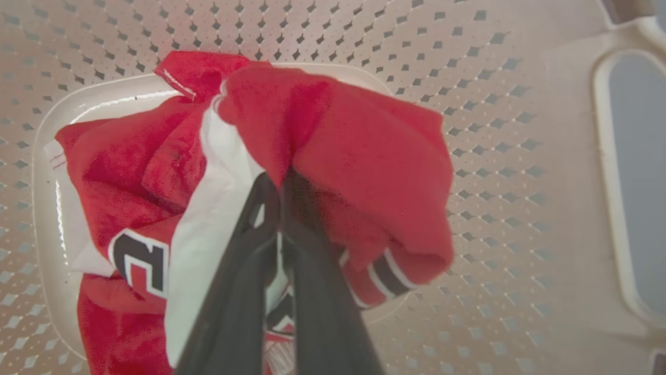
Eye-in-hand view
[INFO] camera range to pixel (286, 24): 7.0 in.
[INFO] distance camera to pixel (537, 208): 7.4 in.
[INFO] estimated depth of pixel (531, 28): 6.2 in.
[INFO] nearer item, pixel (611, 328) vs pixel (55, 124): Pixel (611, 328).
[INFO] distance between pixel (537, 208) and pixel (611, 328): 2.3 in.
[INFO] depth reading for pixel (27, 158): 6.9 in.
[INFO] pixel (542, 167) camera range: 7.1 in.
